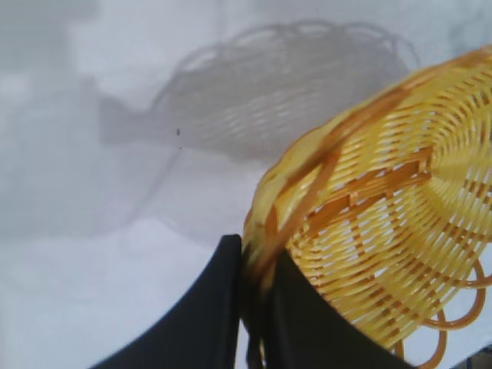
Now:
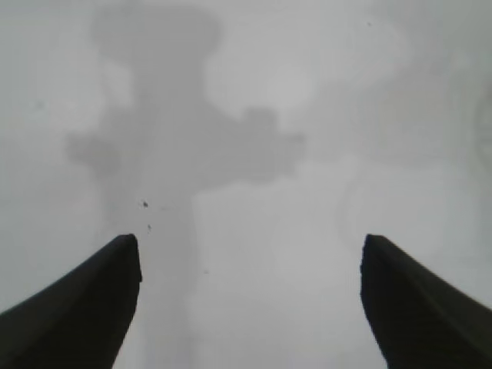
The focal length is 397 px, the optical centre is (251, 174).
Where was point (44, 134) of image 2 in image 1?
out of view
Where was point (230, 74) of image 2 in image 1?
out of view
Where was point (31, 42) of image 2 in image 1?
out of view
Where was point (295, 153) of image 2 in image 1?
out of view
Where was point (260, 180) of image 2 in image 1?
out of view
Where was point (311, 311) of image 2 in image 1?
out of view
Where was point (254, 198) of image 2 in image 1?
out of view
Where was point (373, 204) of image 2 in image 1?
out of view
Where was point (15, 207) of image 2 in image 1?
out of view
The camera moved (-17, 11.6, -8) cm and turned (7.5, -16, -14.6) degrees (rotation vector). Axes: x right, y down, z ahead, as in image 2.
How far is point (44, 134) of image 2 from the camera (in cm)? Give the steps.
In image 1: out of view, so can't triangulate
Depth by eye ≈ 29.2 cm
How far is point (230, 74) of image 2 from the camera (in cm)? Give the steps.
In image 1: out of view, so can't triangulate
Depth by eye ≈ 28.6 cm
